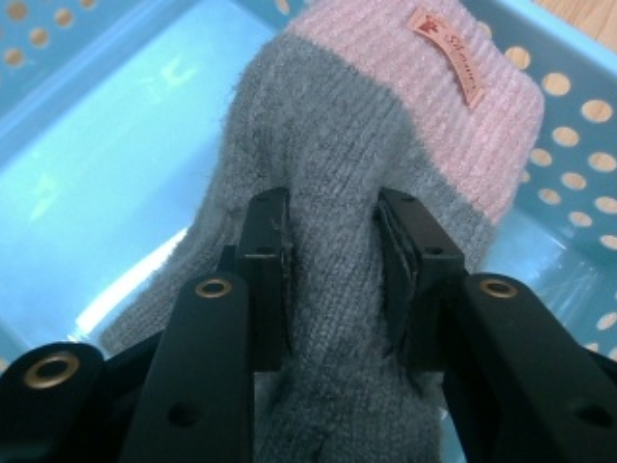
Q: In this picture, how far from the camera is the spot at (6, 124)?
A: 7.9 in.
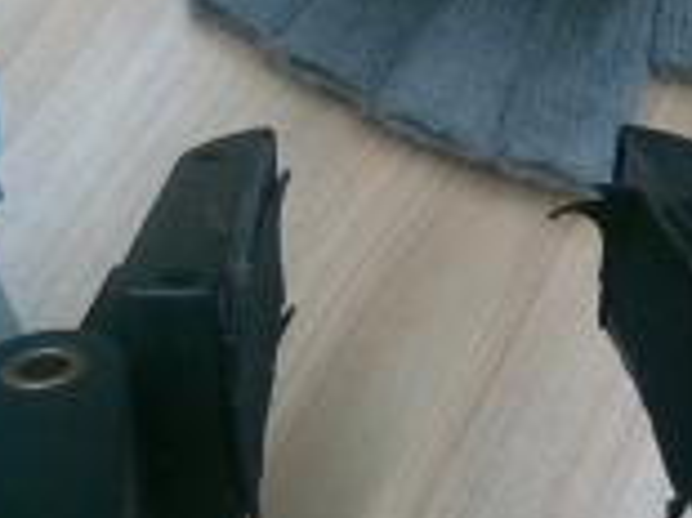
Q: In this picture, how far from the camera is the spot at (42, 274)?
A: 6.7 in.
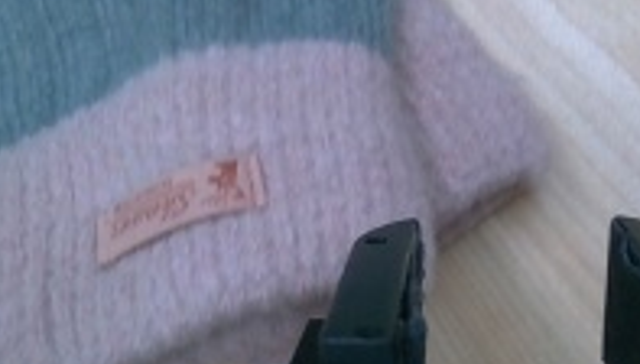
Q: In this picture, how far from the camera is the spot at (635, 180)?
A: 5.8 in.
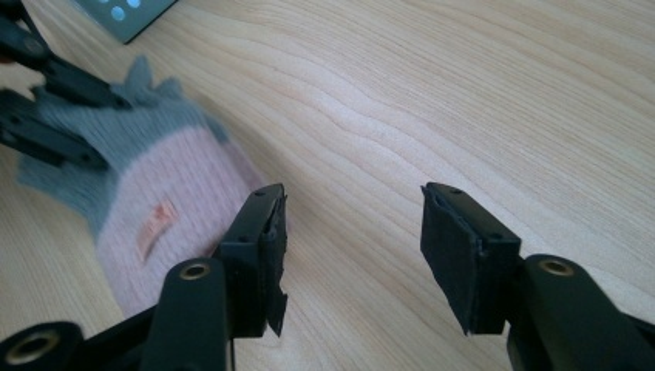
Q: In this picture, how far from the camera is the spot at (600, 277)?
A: 5.9 in.
